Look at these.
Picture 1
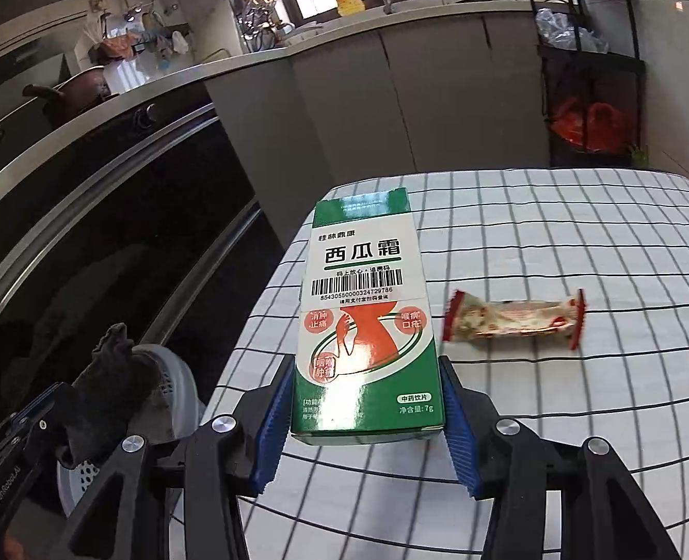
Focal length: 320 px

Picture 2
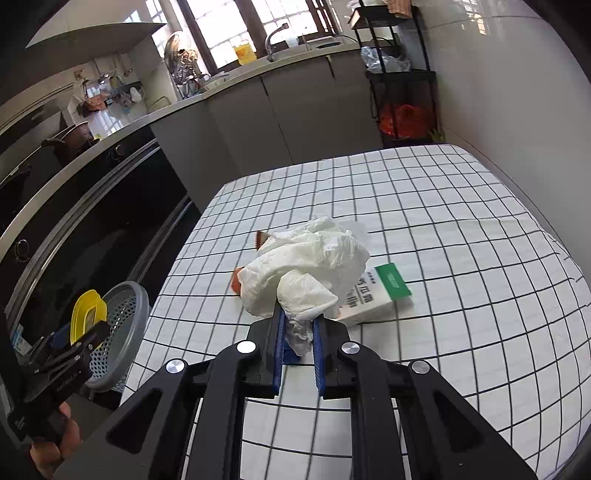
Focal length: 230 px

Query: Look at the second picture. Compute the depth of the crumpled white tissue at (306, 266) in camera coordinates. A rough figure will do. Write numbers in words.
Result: Eleven centimetres.
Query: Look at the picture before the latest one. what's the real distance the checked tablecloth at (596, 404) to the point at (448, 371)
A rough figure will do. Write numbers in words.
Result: Sixteen centimetres.
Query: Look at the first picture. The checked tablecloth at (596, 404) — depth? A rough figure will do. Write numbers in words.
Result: Sixteen centimetres.
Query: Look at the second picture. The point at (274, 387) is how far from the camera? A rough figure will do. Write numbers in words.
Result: Six centimetres.
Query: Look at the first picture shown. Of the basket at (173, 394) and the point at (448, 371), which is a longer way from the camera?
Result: The basket at (173, 394).
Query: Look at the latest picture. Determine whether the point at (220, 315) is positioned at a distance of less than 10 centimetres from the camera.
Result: No.
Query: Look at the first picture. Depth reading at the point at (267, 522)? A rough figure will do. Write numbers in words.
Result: Seventeen centimetres.
